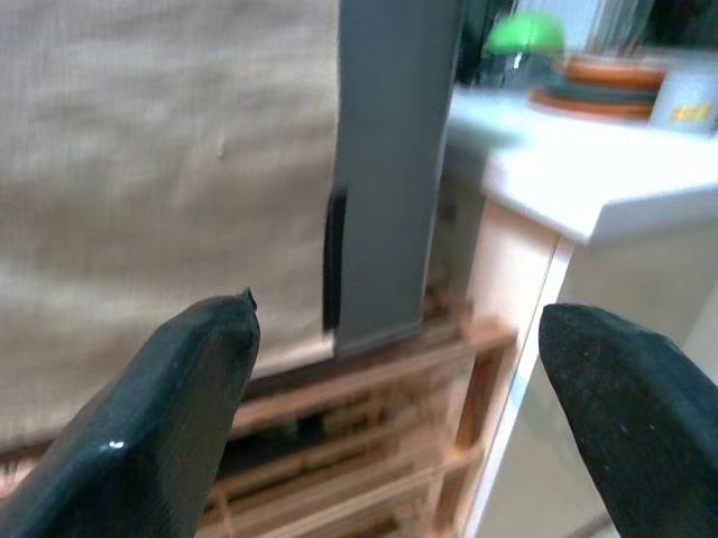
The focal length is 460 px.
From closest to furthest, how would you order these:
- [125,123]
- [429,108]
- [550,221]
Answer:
1. [125,123]
2. [429,108]
3. [550,221]

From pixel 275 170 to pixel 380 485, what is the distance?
1.521ft

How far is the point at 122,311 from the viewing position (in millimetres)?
276

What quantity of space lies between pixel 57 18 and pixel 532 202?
37.7cm

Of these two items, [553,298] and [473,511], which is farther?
[473,511]

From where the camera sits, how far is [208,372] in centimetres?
7.3

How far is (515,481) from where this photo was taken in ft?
2.154

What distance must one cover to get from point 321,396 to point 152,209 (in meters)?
0.214

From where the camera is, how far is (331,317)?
0.371 m

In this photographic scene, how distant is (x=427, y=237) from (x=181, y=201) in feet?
0.689

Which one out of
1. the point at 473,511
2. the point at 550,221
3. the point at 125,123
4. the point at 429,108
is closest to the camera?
the point at 125,123

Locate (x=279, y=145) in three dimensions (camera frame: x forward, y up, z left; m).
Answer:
(0.266, 0.075, 0.048)

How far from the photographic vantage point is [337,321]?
0.377 metres

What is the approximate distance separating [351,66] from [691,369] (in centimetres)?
25.9

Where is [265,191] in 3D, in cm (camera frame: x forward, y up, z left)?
(27.6, 5.0, 5.8)

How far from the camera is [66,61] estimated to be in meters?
0.202

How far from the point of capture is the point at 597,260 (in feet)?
1.448

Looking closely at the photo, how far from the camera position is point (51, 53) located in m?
0.198

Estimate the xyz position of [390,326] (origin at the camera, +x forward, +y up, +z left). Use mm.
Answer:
(427, -51, -28)

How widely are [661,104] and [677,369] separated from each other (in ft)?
2.638

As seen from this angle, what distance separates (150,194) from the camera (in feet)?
0.808

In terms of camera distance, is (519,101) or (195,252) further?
(519,101)

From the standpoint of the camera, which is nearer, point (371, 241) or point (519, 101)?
point (371, 241)
